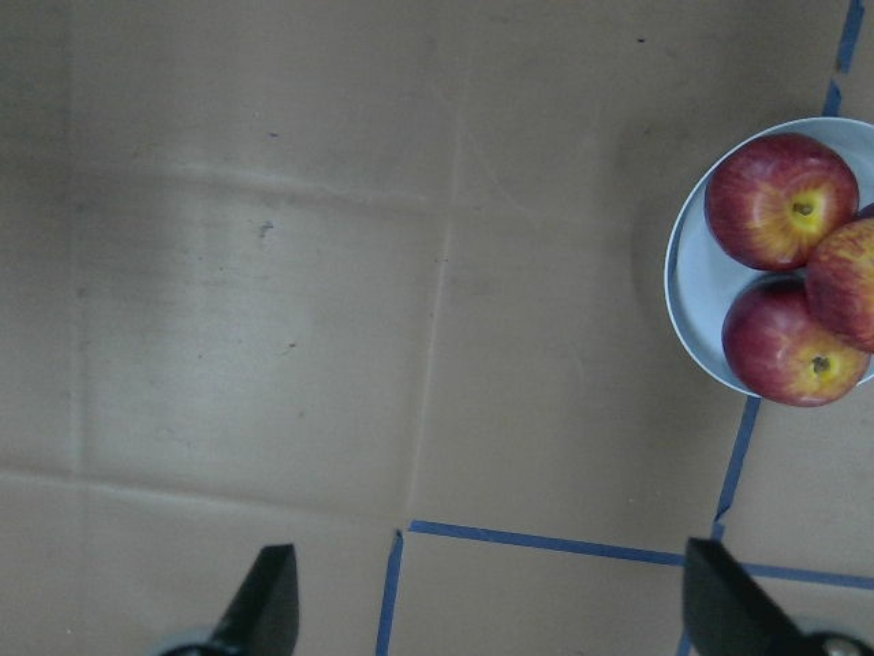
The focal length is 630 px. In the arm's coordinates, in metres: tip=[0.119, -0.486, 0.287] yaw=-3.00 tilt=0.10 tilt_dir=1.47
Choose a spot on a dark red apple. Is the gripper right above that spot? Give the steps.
Dark red apple: pixel (841, 260)
Where the gripper would land: (467, 335)
Error right in the image ≈ 0.202 m
Error up in the image ≈ 0.056 m
Image right, in the arm's axes = (cos(yaw), sin(yaw)) = (cos(-3.00), sin(-3.00)) = (-0.990, -0.141)
Image up, in the arm's axes = (-sin(yaw), cos(yaw)) = (0.141, -0.990)
Move = error right × image right + error up × image up = 0.202 × (-0.990, -0.141) + 0.056 × (0.141, -0.990) = (-0.192, -0.084) m
Goal = tip + move = (0.119, -0.486) + (-0.192, -0.084) = (-0.073, -0.570) m
Length of the move = √((-0.192)² + (-0.084)²) = 0.210 m
Lined up (within 0.02 m)? 0.210 ≥ 0.02, so no
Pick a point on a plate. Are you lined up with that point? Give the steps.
Plate: pixel (702, 279)
Where the gripper would land: (467, 335)
Error right in the image ≈ 0.155 m
Error up in the image ≈ 0.038 m
Image right, in the arm's axes = (cos(yaw), sin(yaw)) = (cos(-3.00), sin(-3.00)) = (-0.990, -0.141)
Image up, in the arm's axes = (-sin(yaw), cos(yaw)) = (0.141, -0.990)
Move = error right × image right + error up × image up = 0.155 × (-0.990, -0.141) + 0.038 × (0.141, -0.990) = (-0.148, -0.059) m
Goal = tip + move = (0.119, -0.486) + (-0.148, -0.059) = (-0.029, -0.545) m
Length of the move = √((-0.148)² + (-0.059)²) = 0.159 m
Lined up (within 0.02 m)? 0.159 ≥ 0.02, so no
